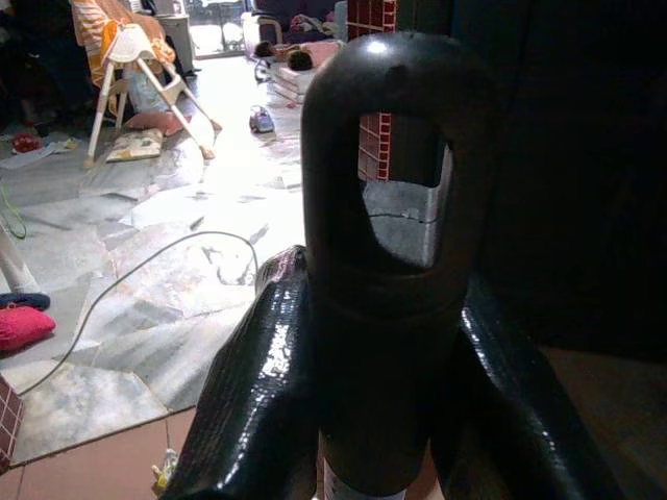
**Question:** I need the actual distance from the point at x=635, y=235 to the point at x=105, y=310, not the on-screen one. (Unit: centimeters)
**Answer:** The distance is about 139.1 centimeters.

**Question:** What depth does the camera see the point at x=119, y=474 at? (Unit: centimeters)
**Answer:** Roughly 86.7 centimeters.

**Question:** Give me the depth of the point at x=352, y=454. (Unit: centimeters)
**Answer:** Roughly 7.7 centimeters.

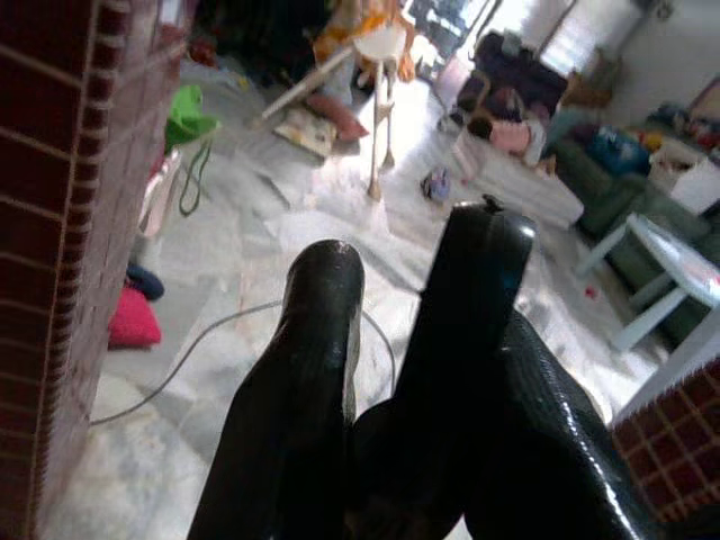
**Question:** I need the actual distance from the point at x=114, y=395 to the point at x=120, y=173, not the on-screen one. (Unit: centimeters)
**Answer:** The distance is about 66.7 centimeters.

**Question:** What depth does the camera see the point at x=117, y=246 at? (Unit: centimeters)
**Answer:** Roughly 44.8 centimeters.

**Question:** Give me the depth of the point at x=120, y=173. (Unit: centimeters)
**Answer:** Roughly 35.6 centimeters.

